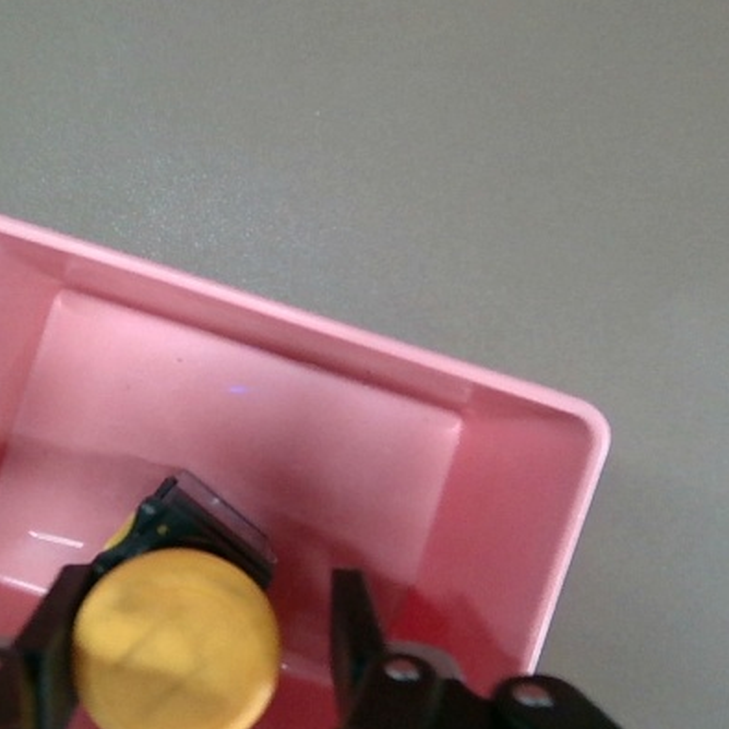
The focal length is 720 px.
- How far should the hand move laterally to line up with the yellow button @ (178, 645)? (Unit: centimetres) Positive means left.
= +0.6
